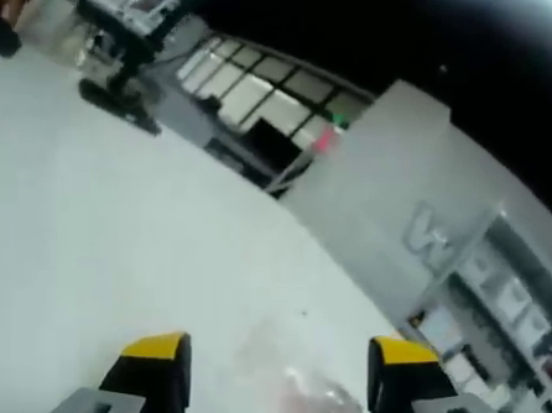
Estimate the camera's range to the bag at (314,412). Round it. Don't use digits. Sixteen centimetres.
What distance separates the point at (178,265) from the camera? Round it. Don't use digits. Twenty centimetres.
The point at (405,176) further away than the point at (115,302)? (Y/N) Y.
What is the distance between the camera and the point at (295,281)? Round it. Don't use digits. Forty-one centimetres.
